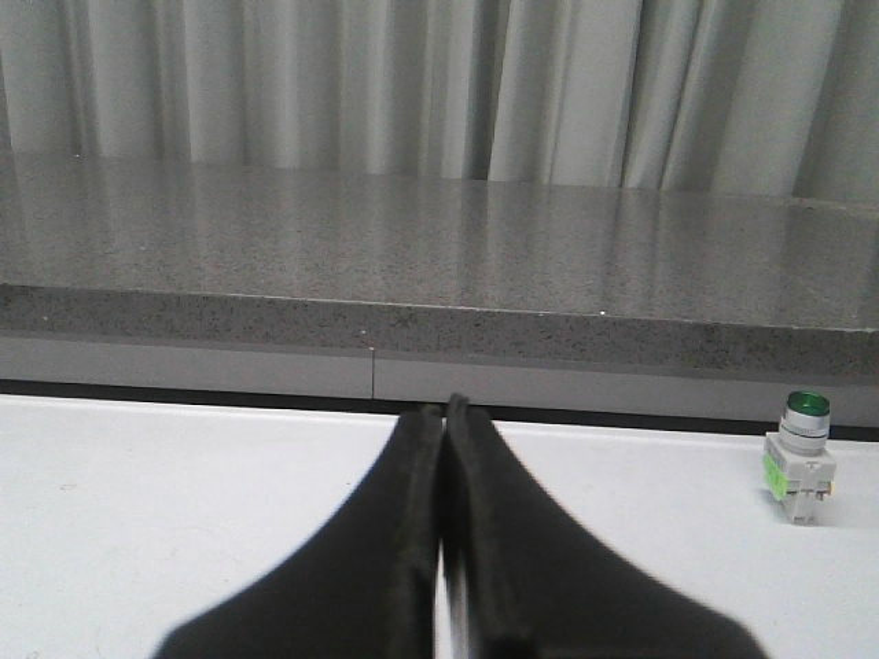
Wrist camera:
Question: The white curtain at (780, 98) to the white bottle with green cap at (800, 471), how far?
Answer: roughly 861 mm

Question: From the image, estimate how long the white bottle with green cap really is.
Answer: roughly 86 mm

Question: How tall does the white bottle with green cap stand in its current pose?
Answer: roughly 82 mm

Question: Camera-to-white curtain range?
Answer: roughly 1095 mm

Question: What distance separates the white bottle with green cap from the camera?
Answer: roughly 425 mm

